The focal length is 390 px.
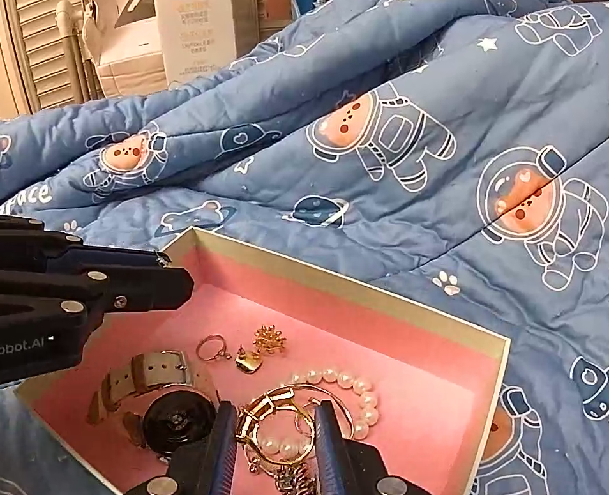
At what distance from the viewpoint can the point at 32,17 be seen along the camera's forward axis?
977 millimetres

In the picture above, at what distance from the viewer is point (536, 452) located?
0.542ft

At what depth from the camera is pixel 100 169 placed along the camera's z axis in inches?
12.73

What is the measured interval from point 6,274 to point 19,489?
5.49 inches

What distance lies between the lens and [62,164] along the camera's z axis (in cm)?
32.8

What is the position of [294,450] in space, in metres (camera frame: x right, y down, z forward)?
(-0.004, 0.098, 0.172)

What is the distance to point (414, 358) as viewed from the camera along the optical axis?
0.693ft

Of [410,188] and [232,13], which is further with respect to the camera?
[232,13]

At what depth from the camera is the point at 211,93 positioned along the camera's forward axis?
0.324 m

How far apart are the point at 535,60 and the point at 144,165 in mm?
326

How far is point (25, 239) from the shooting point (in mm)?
132

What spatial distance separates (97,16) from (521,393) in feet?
4.562

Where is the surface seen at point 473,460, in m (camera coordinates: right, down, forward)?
(0.068, 0.080, 0.127)

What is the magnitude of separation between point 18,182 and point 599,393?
1.696 feet

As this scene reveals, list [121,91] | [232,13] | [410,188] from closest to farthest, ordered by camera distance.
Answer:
[410,188] < [232,13] < [121,91]

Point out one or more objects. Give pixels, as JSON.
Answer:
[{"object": "pearl bracelet", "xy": [342, 379]}, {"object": "watch", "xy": [160, 402]}, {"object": "gold ring", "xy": [267, 419]}, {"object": "small ring", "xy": [210, 349]}]

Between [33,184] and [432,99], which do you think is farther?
[33,184]

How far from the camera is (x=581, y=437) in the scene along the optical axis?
6.68 inches
